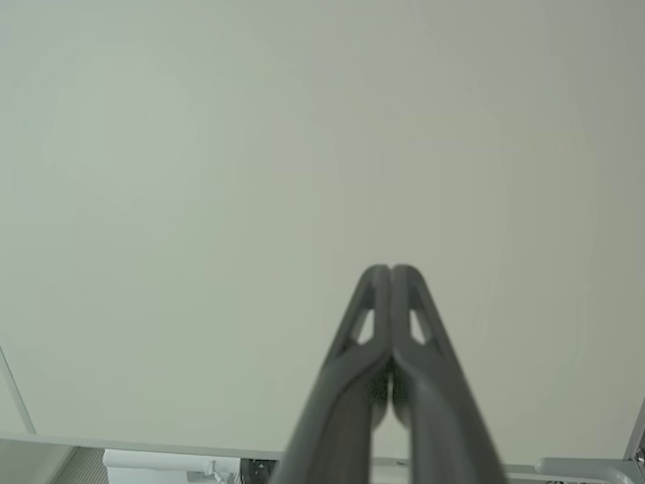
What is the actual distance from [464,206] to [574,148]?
0.171m

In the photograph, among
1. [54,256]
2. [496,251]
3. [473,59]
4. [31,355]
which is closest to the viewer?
[473,59]

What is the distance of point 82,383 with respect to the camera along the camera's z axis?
0.969m

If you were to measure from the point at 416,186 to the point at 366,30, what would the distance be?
0.215 metres

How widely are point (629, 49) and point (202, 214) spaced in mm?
627

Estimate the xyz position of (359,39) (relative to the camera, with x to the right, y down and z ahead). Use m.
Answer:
(0.046, -0.254, 0.624)

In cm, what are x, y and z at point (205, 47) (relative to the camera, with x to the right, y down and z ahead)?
(-14.7, -24.6, 65.7)

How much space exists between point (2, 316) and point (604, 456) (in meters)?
1.133

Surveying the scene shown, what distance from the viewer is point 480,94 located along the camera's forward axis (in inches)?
24.70

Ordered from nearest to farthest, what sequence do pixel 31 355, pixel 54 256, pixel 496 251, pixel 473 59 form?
pixel 473 59 → pixel 496 251 → pixel 54 256 → pixel 31 355

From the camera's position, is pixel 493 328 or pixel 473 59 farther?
pixel 493 328

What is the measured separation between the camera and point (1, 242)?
33.13 inches

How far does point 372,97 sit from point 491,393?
556 millimetres

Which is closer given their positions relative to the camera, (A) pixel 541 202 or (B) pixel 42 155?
(A) pixel 541 202

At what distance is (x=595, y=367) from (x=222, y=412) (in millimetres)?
685

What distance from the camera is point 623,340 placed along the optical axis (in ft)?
2.488

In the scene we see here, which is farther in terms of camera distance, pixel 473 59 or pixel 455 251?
pixel 455 251

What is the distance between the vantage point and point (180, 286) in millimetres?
835

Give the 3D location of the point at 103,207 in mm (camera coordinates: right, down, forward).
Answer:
(-323, -51, 785)

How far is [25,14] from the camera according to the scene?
0.669m

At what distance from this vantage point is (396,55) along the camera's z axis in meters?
0.624

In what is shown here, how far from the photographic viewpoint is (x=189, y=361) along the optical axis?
905 mm

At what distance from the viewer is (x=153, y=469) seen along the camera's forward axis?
1279 mm
